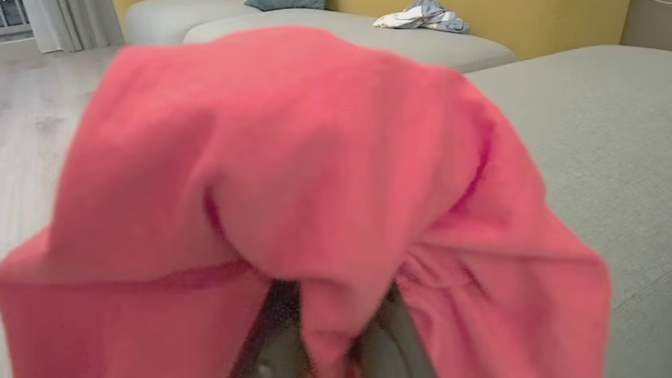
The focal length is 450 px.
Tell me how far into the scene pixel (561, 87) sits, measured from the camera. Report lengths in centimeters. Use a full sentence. The estimated depth of pixel (561, 87) from the camera is 67.3 centimeters.
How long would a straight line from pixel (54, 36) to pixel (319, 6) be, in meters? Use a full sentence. Pixel (54, 36) and pixel (319, 6) are 2.643 meters apart.
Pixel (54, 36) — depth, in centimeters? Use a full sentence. The camera sees pixel (54, 36) at a depth of 329.2 centimeters.
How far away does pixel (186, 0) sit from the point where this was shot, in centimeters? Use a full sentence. In this image, the depth of pixel (186, 0) is roughly 221.0 centimeters.
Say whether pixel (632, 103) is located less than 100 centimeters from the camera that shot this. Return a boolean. true
